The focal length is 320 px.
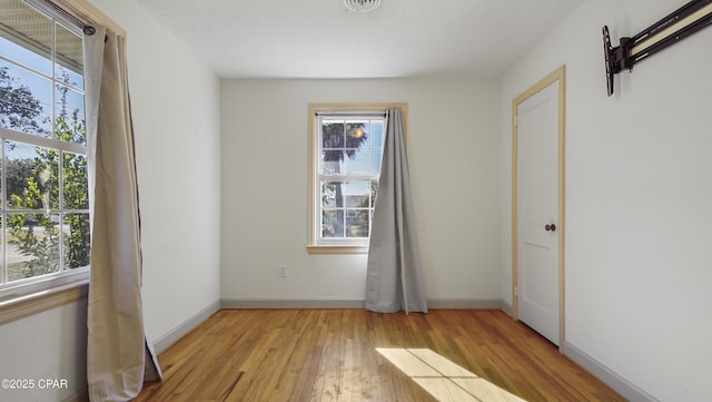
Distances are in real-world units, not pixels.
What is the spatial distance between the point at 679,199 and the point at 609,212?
0.42 meters

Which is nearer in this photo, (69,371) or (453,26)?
(69,371)

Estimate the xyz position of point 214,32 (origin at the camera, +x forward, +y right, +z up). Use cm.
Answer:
(255, -112, 133)

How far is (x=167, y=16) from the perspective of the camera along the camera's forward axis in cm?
232

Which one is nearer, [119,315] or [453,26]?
[119,315]

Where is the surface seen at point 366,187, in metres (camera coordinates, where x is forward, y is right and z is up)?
(3.60, 0.12, 0.15)

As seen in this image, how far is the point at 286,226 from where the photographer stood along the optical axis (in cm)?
349

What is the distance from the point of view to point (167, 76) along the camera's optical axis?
2.50 meters

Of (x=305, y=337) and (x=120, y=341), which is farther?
(x=305, y=337)

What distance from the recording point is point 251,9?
7.36ft

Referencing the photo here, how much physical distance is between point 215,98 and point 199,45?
2.28ft

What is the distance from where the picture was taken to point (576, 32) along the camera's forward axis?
2.25 meters

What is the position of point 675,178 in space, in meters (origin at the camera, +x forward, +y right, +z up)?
(1.54, 1.53, 0.11)

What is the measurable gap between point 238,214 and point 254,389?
198 centimetres

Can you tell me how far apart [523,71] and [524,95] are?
0.24 meters

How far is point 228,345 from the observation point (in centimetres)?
252

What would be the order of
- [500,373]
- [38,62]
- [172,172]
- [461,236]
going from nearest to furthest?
[38,62]
[500,373]
[172,172]
[461,236]

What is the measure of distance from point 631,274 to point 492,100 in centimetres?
226

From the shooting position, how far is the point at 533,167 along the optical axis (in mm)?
2812

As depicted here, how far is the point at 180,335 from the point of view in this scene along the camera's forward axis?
266 cm

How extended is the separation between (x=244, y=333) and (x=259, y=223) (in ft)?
3.78

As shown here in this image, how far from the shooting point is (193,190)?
2.89 metres

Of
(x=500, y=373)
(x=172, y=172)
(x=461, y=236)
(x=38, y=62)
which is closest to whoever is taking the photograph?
(x=38, y=62)
